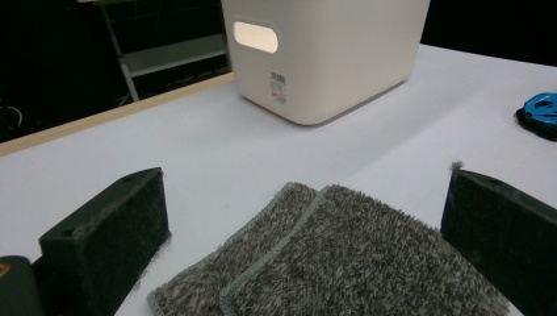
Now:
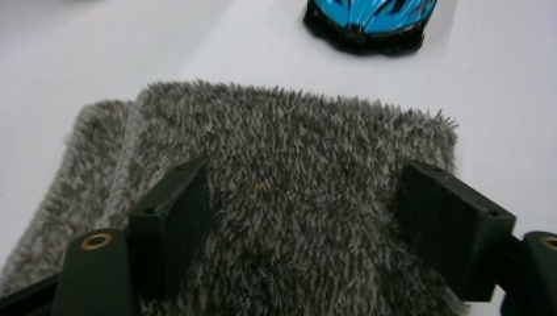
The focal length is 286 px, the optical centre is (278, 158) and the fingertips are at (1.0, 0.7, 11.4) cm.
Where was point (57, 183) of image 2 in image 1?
[262, 212]
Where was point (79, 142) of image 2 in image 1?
[281, 197]
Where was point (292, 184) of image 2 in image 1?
[394, 264]
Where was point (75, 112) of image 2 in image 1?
[284, 182]
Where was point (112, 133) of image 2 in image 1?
[298, 200]
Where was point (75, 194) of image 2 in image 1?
[270, 221]
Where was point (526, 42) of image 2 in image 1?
out of view
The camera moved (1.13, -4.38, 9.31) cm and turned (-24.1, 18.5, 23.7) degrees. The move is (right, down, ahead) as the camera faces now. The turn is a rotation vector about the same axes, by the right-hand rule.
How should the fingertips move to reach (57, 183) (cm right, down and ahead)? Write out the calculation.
Match in image 1: (262, 212)
Lens distortion: small
With the camera's turn undone = (262, 212) rotated by (24.1, -18.5, -23.7) degrees = (165, 114)
Parallax in x = 165 - 57 = 108 px
Pixels from centre = 165 - 278 = -113 px
Depth = (focal length · move right - pixels from centre · move ahead) / parallax = (286 · 1.13 - (-113) · 9.31) / 108 = (323.18 - (-1052.03)) / 108 = 1375.21 / 108 = 12.7 cm
Right of the camera ≈ -10.0 cm
Down from the camera ≈ 1.1 cm
From the fingertips = (right, down, depth) - fingertips = (-10.0, 1.1, 12.7) - (1.0, 0.7, 11.4) = (-11.0, 0.4, 1.3) cm
Between the fingers? no
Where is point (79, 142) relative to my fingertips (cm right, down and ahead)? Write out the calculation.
Match in image 1: (281, 197)
Lens distortion: small
With the camera's turn undone = (281, 197) rotated by (24.1, -18.5, -23.7) degrees = (176, 91)
Parallax in x = 176 - 79 = 97 px
Pixels from centre = 176 - 278 = -102 px
Depth = (focal length · move right - pixels from centre · move ahead) / parallax = (286 · 1.13 - (-102) · 9.31) / 97 = (323.18 - (-949.62)) / 97 = 1272.8 / 97 = 13.1 cm
Right of the camera = (x - centre x) · depth / focal length = (79 - 278) · 13.1 / 286 = -9.1 cm
Down from the camera = (y - centre y) · depth / focal length = (142 - 158) · 13.1 / 286 = -0.7 cm
From the fingertips = (right, down, depth) - fingertips = (-9.1, -0.7, 13.1) - (1.0, 0.7, 11.4) = (-10.1, -1.4, 1.7) cm
Between the fingers? no
